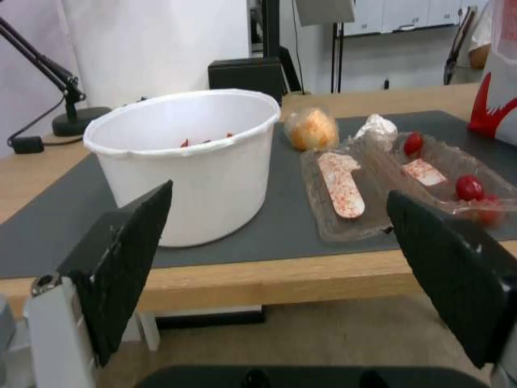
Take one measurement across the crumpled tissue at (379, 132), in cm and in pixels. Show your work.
Actual size: about 6.0 cm
Edges: (363, 125), (395, 140)
Size in the image = sqrt((395 - 363)^2 + (140 - 125)^2) = 35 px
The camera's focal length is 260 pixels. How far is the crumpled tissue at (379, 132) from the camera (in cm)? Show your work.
Distance = focal length * actual size / size in the image = 260 * 6.0 / 35 = 44.6 cm
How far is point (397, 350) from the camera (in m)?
1.048
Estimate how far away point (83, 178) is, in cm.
46.1
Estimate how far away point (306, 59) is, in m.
2.882
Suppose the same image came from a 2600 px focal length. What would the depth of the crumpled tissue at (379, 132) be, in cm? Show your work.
Distance = focal length * actual size / size in the image = 2600 * 6.0 / 35 = 445.7 cm
